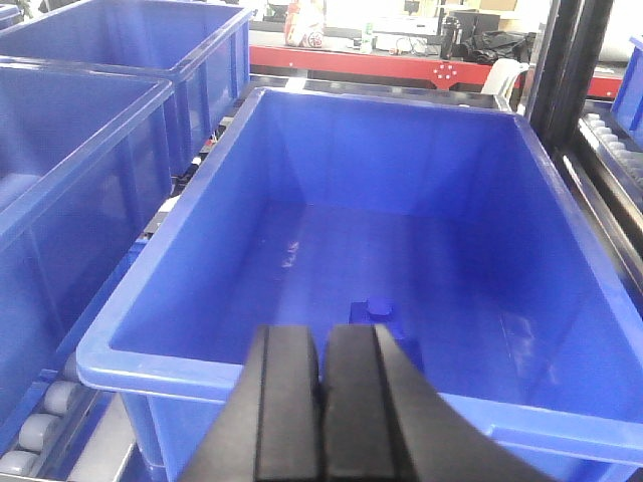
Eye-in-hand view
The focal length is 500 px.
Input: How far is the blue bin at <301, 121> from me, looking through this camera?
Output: 656 mm
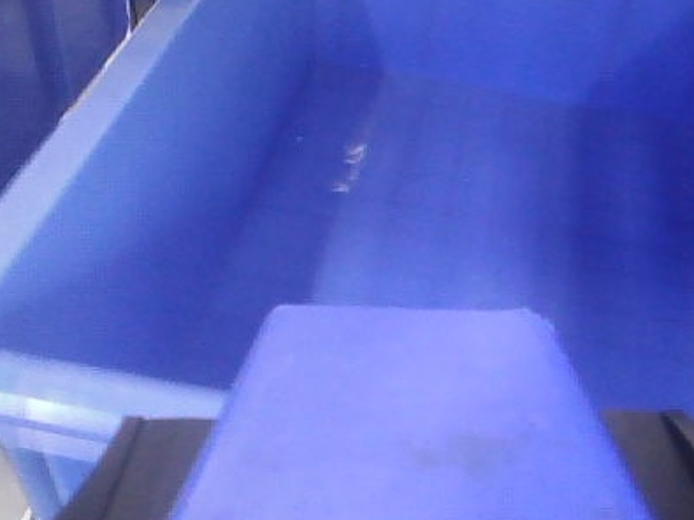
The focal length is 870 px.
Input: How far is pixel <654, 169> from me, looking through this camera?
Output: 583 mm
